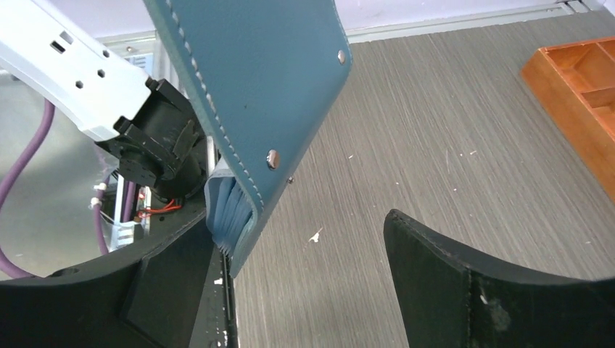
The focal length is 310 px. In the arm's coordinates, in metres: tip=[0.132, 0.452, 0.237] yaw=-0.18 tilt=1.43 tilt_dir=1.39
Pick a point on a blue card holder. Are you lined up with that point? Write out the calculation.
Blue card holder: at (259, 52)
Going straight down, the gripper lands at: (297, 215)
Gap right in the image ~ -0.010 m
Gap up in the image ~ 0.014 m
Image right, in the arm's axes = (cos(yaw), sin(yaw)) = (cos(-0.18), sin(-0.18)) = (0.984, -0.179)
Image up, in the arm's axes = (-sin(yaw), cos(yaw)) = (0.179, 0.984)
Move = gap right * image right + gap up * image up = -0.010 * (0.984, -0.179) + 0.014 * (0.179, 0.984) = (-0.007, 0.016) m
New position = tip + move = (0.132, 0.452) + (-0.007, 0.016) = (0.125, 0.468) m
Distance to move = sqrt((-0.007)**2 + 0.016**2) = 0.017 m
Lined up (within 0.02 m)? 0.017 < 0.02, so yes
